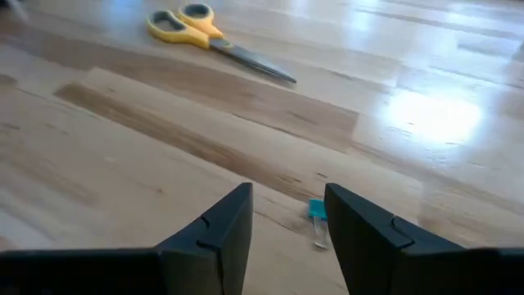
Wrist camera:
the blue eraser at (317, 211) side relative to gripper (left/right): Right.
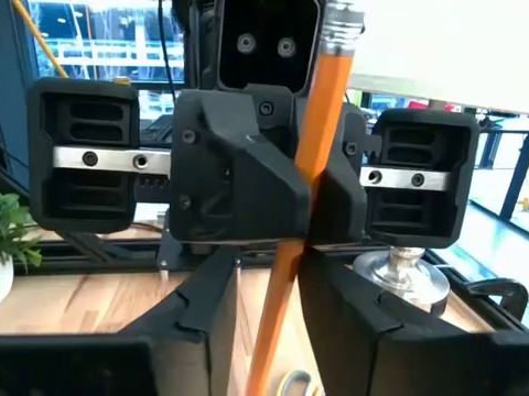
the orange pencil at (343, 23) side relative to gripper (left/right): Right.
